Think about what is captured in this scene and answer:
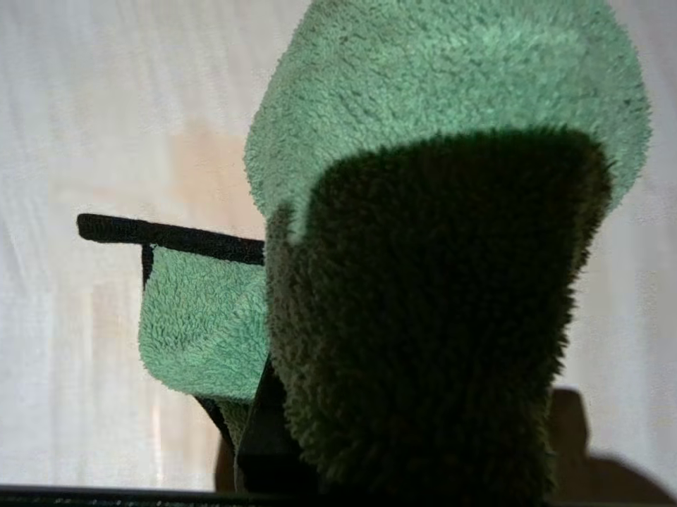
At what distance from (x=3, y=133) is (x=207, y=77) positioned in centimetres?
8.1

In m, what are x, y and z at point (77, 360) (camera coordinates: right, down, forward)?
(-0.092, 0.038, 0.157)

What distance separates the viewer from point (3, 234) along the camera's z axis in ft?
0.532

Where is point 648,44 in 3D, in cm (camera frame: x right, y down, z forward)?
(11.0, -7.5, 16.7)

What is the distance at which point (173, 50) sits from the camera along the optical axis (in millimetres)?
169

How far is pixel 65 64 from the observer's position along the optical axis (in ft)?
0.554

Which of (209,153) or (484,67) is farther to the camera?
(209,153)

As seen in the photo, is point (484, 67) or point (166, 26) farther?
point (166, 26)

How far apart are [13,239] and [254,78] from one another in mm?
107

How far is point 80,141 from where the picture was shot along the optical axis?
0.543 feet

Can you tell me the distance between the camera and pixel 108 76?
168mm

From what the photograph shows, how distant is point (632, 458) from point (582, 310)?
0.051 metres

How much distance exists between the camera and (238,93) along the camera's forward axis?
16.7cm

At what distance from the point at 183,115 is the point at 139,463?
125 mm

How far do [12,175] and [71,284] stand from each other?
0.048 m

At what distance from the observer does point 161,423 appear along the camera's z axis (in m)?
0.155

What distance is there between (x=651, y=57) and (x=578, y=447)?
139 millimetres

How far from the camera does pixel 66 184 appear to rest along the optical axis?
164 millimetres

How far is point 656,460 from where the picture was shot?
15.4cm

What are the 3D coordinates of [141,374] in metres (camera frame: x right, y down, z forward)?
(-0.069, 0.042, 0.156)
